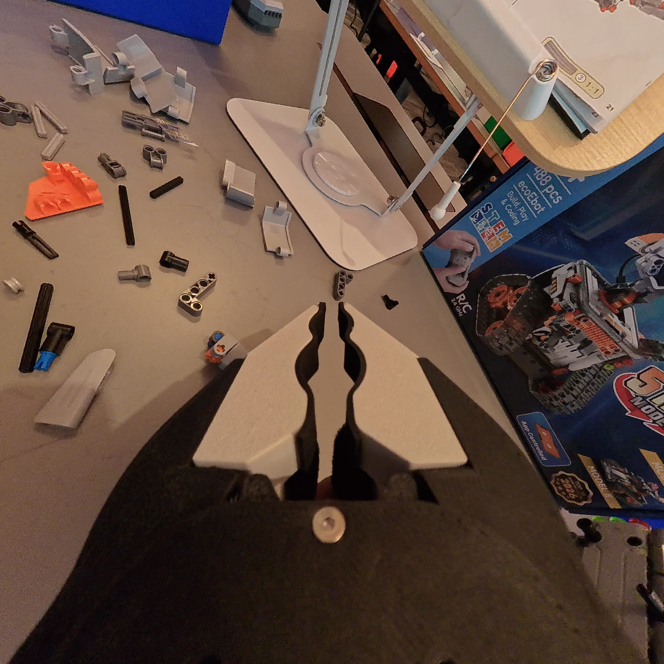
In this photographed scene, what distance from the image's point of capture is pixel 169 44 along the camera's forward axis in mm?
283

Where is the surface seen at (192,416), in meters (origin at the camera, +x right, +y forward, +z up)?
(-0.037, 0.073, -0.022)

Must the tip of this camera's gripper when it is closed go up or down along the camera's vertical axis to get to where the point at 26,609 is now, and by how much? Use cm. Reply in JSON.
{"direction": "down", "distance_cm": 11.7}

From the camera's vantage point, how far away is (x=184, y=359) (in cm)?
16.6

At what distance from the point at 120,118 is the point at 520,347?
405 mm

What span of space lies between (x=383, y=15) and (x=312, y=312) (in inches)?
101.31

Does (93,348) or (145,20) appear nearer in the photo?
(93,348)

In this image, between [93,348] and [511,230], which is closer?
[93,348]

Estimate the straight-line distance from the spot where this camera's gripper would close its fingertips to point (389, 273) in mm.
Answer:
175

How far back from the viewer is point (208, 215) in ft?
0.719

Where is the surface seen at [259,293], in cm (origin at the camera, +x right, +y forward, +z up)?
(-5.5, 21.2, 2.9)

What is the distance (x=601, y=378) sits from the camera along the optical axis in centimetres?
24.0

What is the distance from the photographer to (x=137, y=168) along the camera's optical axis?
204 millimetres

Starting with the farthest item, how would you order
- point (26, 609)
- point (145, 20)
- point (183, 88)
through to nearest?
point (145, 20) → point (183, 88) → point (26, 609)

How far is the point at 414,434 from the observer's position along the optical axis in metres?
0.070

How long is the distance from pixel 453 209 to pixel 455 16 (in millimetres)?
341

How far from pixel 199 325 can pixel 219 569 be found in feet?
0.513

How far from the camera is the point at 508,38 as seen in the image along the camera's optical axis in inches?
6.28

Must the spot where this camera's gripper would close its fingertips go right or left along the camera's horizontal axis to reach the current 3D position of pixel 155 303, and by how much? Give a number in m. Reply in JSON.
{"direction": "left", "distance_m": 0.109}

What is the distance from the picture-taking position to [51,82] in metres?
0.198

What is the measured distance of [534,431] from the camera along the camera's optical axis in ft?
0.936

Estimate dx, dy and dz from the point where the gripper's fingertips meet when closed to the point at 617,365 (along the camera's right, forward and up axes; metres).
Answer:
(0.236, 0.078, -0.043)

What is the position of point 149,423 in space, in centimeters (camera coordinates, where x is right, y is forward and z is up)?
(-9.5, 14.4, -4.7)

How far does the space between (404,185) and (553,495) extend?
42.6 centimetres

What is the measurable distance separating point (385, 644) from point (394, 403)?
0.048m

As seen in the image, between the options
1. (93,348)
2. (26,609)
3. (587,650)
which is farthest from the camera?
(93,348)

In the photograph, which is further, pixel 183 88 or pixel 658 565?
pixel 183 88
